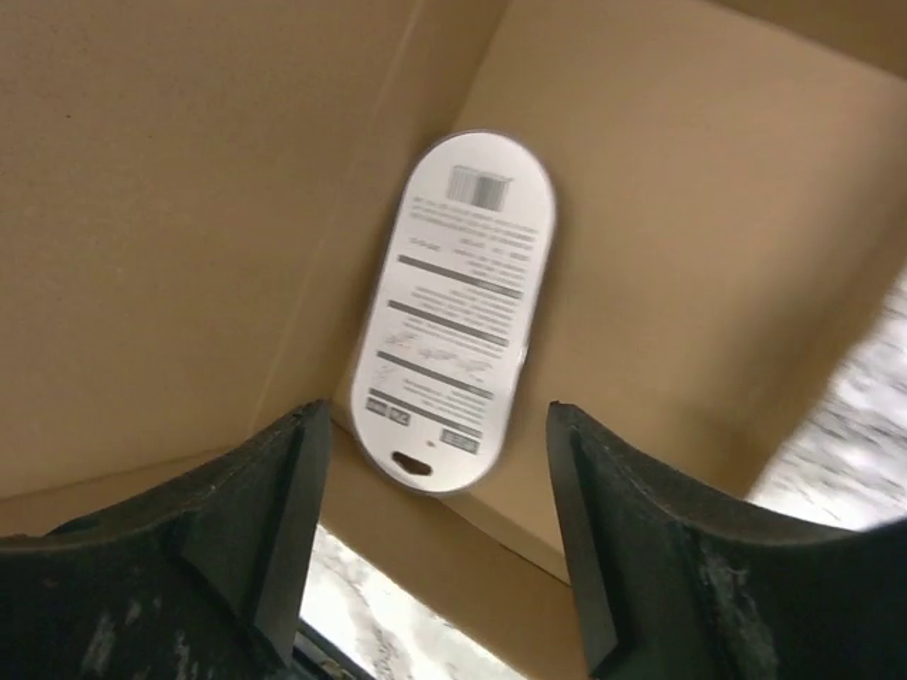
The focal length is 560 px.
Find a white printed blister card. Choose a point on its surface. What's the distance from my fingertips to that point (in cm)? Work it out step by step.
Where the fingertips would meet: at (436, 417), depth ≈ 14.9 cm
White printed blister card: at (445, 343), depth ≈ 25.3 cm
Forward = object depth - fingertip depth = 25.3 - 14.9 = 10.4 cm
Right of the fingertips ≈ 0.0 cm
Down from the fingertips ≈ -2.0 cm
Straight-line distance = √(forward² + right² + down²) = √(10.4² + 0.0² + (-2.0)²) = 10.6 cm
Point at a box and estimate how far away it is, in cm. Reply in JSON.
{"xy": [206, 156], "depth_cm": 15.3}
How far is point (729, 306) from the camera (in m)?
0.226
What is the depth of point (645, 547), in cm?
7.1
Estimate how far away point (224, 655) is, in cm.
8.3
